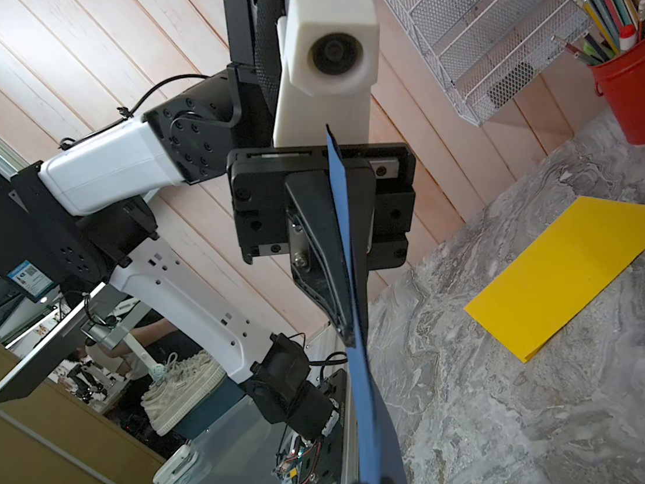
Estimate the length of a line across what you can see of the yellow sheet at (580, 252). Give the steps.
Physical size: about 20.8 cm
Opposite edges: (494, 336), (631, 204)
Size in pixels = sqrt((631 - 494)^2 + (336 - 204)^2) = 190 px
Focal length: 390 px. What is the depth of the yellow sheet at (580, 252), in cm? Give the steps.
Distance from the camera = focal length * physical size / size in pixels = 390 * 20.8 / 190 = 42.7 cm
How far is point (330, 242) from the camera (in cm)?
17.2
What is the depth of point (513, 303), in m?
0.472
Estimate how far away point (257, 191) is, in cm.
19.6
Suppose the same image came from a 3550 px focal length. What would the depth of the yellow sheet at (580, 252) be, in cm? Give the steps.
Distance from the camera = focal length * physical size / size in pixels = 3550 * 20.8 / 190 = 388.6 cm
